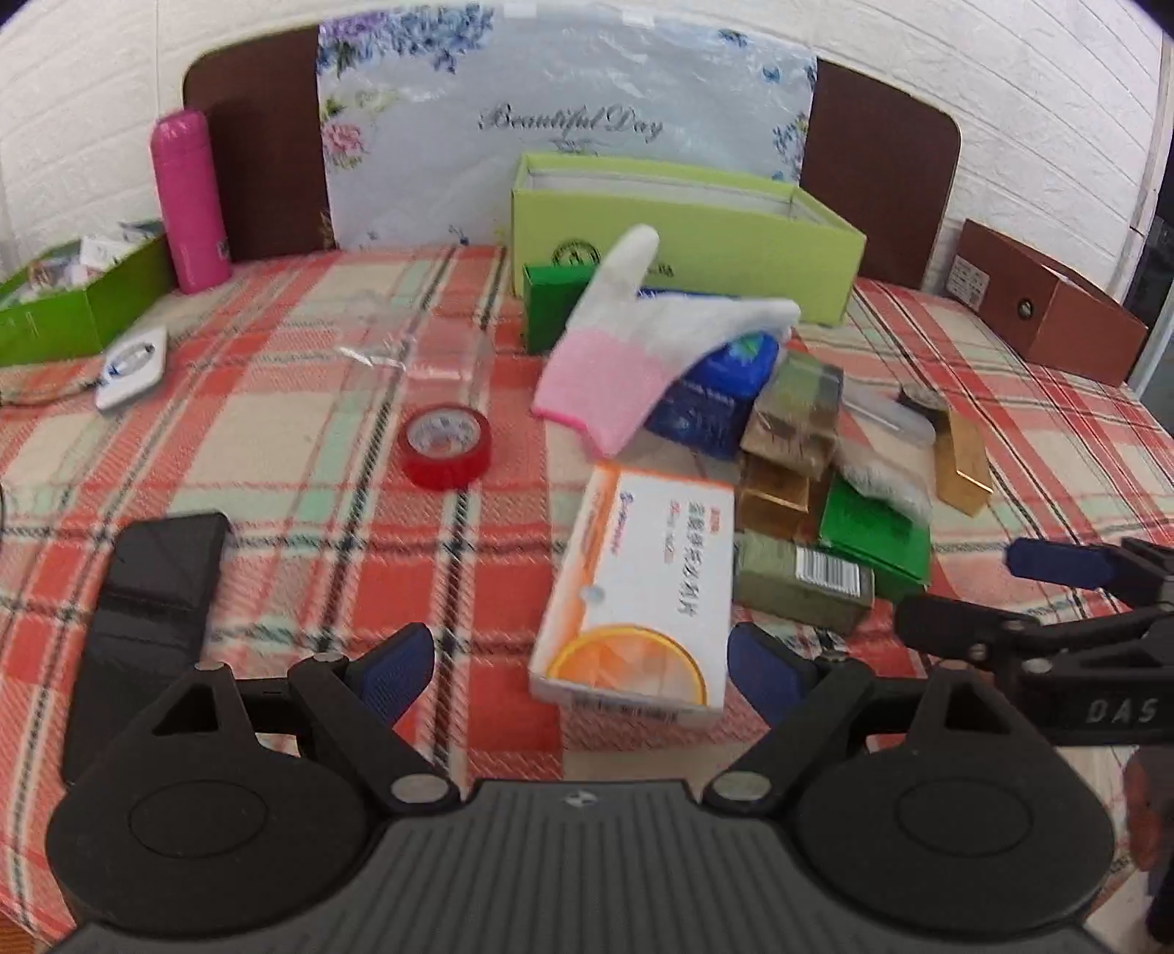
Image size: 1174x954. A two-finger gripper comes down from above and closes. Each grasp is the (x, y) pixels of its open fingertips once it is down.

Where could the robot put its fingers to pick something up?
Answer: [[379, 456], [511, 440]]

